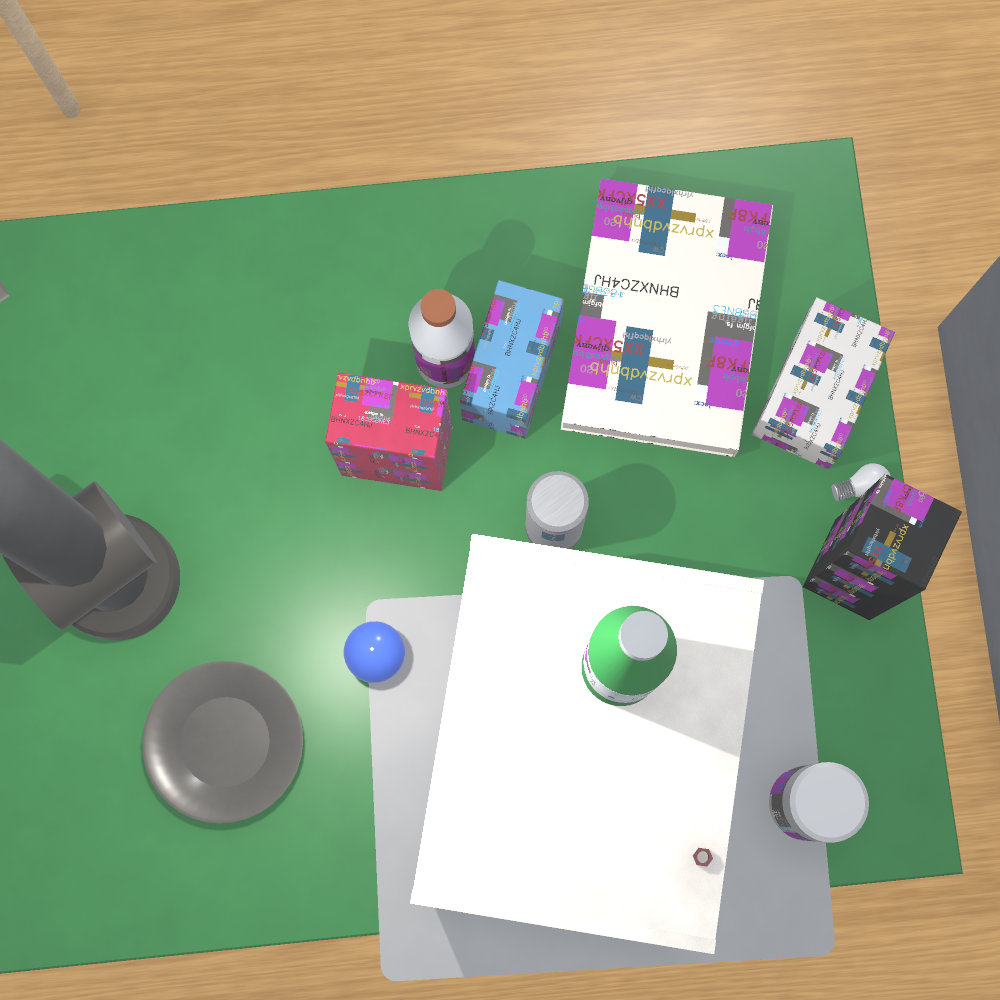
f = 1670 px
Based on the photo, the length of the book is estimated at 0.24 m.
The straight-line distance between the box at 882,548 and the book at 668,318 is 0.34 m.
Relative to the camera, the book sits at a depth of 1.56 m.
